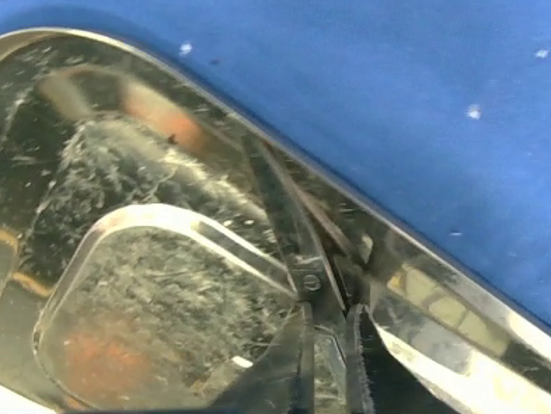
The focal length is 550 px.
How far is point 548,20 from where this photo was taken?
97 millimetres

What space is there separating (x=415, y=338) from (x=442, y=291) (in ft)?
0.064

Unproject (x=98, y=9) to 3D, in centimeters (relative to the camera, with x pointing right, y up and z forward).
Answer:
(-3.4, 3.8, 11.3)

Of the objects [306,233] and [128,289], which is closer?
[306,233]

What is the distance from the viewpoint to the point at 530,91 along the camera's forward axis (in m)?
0.104

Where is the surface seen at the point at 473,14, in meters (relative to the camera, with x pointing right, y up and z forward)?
(0.036, 0.035, 0.099)

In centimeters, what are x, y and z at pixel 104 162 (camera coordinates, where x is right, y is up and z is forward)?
(-3.9, 1.0, 13.2)

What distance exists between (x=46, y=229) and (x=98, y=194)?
0.069 ft

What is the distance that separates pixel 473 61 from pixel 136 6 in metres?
0.065

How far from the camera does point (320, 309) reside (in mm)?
137

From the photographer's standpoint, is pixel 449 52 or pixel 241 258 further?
pixel 241 258

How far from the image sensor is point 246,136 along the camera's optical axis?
0.119m

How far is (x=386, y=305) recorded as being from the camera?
0.446ft

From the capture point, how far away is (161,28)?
0.369 feet

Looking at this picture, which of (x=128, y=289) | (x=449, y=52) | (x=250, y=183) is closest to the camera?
(x=449, y=52)

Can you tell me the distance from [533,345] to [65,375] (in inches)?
5.66

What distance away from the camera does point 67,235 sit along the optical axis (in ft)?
0.483

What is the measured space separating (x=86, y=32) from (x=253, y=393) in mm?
78

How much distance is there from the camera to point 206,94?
0.116 meters

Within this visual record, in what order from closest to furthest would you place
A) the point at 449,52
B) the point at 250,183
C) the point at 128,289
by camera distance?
1. the point at 449,52
2. the point at 250,183
3. the point at 128,289

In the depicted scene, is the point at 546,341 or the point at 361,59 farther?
the point at 546,341

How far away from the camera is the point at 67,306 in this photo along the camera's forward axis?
0.163m

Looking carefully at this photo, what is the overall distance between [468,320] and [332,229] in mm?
45
